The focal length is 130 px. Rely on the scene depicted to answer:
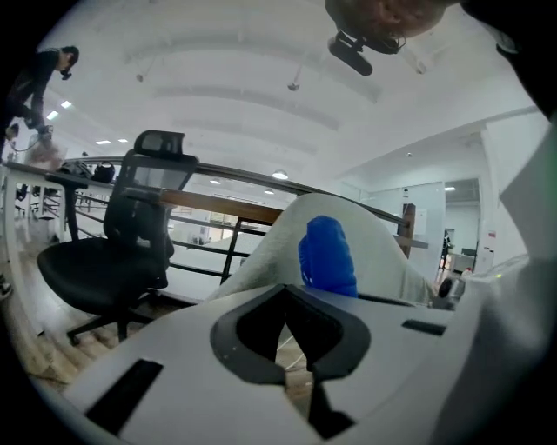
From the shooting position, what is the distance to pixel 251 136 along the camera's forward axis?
390.7 cm

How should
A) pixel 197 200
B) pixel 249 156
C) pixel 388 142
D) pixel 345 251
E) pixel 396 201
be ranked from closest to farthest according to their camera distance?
pixel 345 251 < pixel 197 200 < pixel 388 142 < pixel 396 201 < pixel 249 156

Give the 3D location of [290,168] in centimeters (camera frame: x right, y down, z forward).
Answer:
(41.7, -232.6, 549.0)

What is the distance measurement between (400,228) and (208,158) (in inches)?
270.22

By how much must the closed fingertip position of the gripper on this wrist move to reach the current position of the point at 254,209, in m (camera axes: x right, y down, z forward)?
(-0.057, -0.076, 0.131)

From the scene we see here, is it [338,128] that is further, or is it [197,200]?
[338,128]

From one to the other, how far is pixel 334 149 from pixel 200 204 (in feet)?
12.952

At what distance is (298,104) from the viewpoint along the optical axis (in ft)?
8.399

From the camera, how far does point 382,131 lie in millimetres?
1715

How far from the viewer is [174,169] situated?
59.9 cm

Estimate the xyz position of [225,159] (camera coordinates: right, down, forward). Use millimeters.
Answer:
(-2444, -2766, 5299)

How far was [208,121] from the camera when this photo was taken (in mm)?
3234

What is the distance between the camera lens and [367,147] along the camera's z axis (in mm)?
2101

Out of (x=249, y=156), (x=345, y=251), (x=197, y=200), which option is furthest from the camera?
(x=249, y=156)

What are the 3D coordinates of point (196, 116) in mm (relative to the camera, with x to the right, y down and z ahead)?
(-2601, -3231, 2994)

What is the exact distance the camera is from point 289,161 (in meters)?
5.031

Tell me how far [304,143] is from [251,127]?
1785 mm

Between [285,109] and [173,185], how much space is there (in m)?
3.521

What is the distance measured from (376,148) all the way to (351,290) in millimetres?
2810

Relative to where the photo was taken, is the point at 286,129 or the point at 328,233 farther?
the point at 286,129

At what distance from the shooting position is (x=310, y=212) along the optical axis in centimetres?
21.9

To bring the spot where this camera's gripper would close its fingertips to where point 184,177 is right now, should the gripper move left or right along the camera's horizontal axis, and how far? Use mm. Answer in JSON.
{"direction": "left", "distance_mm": 539}

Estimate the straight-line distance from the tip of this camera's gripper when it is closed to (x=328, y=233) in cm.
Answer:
6.0

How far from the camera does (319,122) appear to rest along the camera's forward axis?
301.5 centimetres

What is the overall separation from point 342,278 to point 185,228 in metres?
7.661

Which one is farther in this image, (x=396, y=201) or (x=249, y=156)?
(x=249, y=156)
